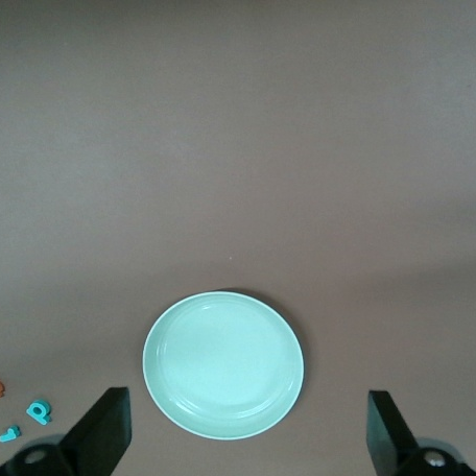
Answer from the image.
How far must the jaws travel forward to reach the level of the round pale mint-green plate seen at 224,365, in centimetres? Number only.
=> 33.8
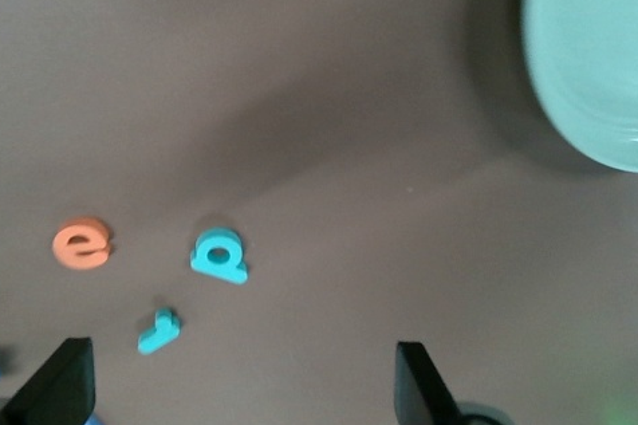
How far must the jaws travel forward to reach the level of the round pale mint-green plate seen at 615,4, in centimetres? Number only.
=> 9.3
